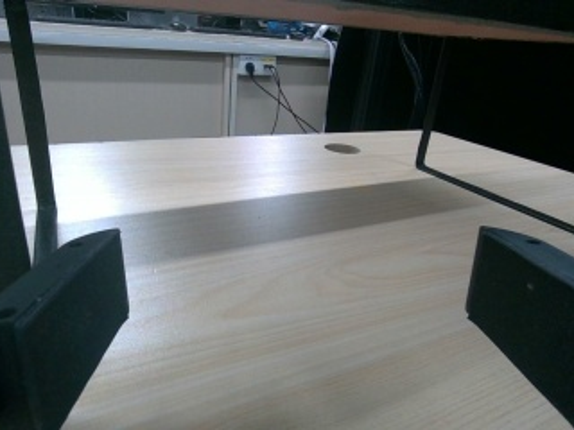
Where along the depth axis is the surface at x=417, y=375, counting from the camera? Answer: 0.191 meters.
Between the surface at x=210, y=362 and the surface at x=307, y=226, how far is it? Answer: 0.175 meters.
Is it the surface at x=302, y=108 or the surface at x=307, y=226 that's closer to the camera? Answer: The surface at x=307, y=226.
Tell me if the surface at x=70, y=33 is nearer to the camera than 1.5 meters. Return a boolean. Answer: True
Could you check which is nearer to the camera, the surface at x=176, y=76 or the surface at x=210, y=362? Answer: The surface at x=210, y=362.
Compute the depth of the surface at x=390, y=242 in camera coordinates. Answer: 0.325 meters.
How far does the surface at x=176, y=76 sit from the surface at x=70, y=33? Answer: 0.328 meters.
